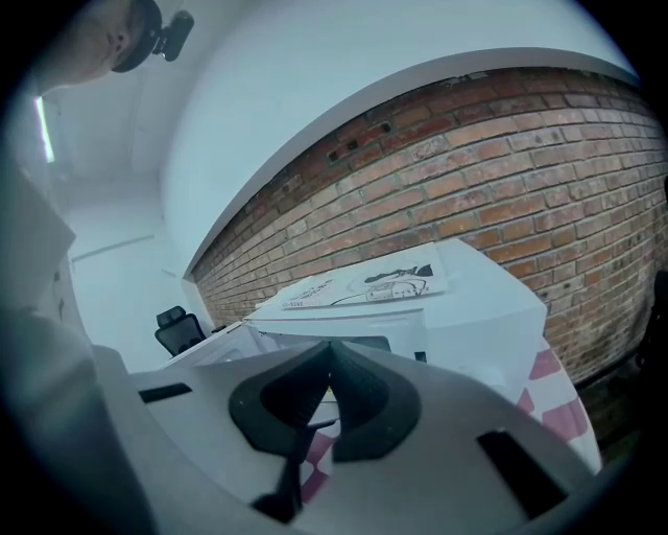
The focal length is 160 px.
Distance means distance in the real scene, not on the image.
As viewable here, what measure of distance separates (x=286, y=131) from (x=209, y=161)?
584mm

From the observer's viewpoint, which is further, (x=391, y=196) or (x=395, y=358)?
(x=391, y=196)

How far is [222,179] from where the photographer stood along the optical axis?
586mm

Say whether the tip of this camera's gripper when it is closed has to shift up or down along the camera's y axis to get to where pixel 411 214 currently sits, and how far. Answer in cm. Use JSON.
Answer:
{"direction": "up", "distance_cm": 20.4}

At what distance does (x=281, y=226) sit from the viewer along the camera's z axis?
2.212 ft

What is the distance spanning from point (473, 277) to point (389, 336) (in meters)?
0.11

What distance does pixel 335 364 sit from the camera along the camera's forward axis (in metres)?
0.10

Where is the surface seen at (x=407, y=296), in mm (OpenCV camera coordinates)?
(70, 29, 141)

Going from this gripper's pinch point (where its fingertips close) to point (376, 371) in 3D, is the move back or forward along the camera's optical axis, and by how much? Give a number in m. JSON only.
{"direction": "back", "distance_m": 0.039}

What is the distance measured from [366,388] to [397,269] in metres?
0.17

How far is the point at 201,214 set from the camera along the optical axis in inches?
30.69

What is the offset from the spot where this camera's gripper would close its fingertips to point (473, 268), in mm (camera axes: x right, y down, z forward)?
(168, -51, 41)

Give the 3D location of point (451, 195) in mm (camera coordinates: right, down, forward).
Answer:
(323, -193, 354)

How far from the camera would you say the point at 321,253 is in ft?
2.01

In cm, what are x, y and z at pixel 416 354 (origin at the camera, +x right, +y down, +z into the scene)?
(8.9, 9.4, 14.4)

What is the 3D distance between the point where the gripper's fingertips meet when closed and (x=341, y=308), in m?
0.08

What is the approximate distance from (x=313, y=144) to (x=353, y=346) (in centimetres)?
63.4

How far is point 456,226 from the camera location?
0.37 metres

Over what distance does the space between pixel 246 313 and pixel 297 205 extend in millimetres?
964

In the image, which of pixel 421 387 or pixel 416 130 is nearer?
pixel 421 387

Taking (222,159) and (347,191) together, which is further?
(222,159)

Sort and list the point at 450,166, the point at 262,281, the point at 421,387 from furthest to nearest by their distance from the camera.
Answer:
the point at 262,281, the point at 450,166, the point at 421,387

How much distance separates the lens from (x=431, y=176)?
0.36 m

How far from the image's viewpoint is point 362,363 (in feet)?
0.25

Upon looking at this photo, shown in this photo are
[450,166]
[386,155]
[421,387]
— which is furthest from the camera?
[386,155]

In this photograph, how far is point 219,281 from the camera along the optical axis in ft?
4.01

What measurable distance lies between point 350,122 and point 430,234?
438 millimetres
